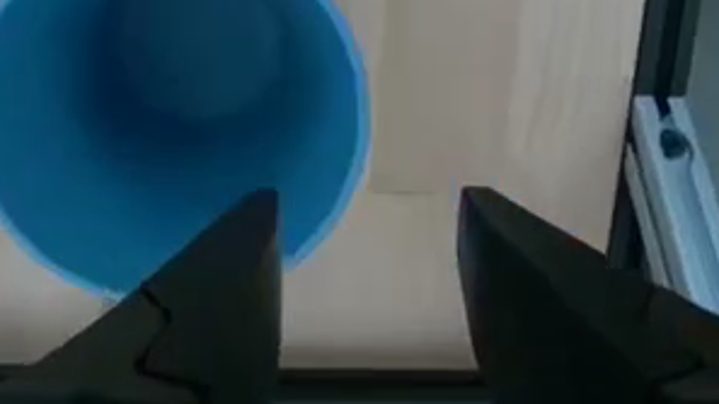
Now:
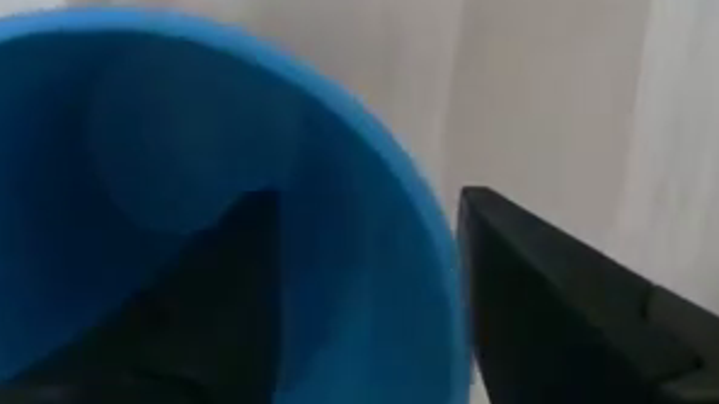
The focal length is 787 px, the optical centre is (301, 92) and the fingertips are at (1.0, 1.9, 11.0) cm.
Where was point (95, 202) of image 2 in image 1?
[128, 86]
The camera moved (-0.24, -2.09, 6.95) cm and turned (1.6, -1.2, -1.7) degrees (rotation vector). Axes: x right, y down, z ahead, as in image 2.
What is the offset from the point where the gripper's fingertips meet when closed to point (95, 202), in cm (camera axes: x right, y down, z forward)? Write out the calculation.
Match in image 1: (128, 86)
Lens distortion: small
With the camera's turn undone = (128, 86) rotated by (-1.6, 1.2, 1.7) degrees = (145, 103)
Shift in y = 103 - 202 = -99 px
Pixels from centre = 103 - 92 = 11 px
Depth = (focal length * move down - pixels from centre * move ahead) / shift = (787 * (-2.09) - 11 * 6.95) / (-99) = (-1644.83 - 76.45) / (-99) = -1721.28 / (-99) = 17.4 cm
Right of the camera = (x - centre x) * depth / focal length = (95 - 301) * 17.4 / 787 = -4.6 cm
Down from the camera = (y - centre y) * depth / focal length = (202 - 92) * 17.4 / 787 = 2.4 cm
From the fingertips = (right, down, depth) - fingertips = (-4.6, 2.4, 17.4) - (1.0, 1.9, 11.0) = (-5.6, 0.5, 6.4) cm
Is that point where the fingertips would close? no
